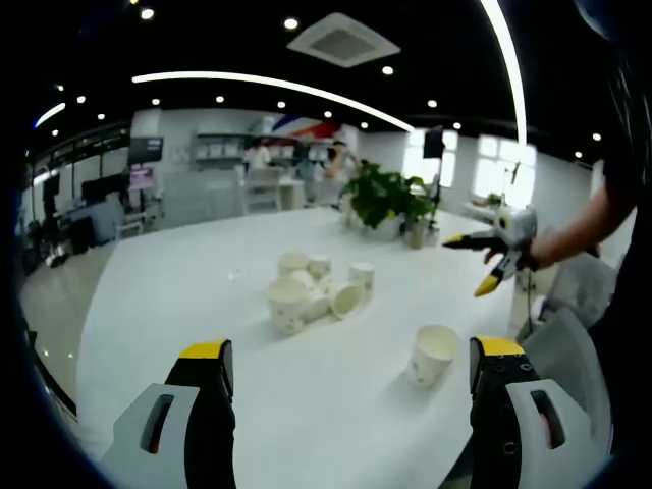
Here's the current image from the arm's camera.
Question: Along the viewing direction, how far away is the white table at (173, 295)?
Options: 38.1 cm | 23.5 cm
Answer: 38.1 cm

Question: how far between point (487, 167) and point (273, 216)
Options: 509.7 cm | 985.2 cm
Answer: 509.7 cm

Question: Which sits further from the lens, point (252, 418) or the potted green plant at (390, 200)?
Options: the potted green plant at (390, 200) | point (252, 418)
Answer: the potted green plant at (390, 200)

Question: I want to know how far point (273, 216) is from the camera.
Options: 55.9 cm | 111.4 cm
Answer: 111.4 cm

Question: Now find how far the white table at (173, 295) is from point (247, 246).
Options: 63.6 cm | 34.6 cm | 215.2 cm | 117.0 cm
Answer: 34.6 cm

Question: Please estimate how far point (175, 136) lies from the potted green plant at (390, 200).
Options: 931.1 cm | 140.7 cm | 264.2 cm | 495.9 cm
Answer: 495.9 cm

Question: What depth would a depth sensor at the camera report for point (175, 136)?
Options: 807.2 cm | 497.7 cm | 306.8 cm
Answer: 306.8 cm

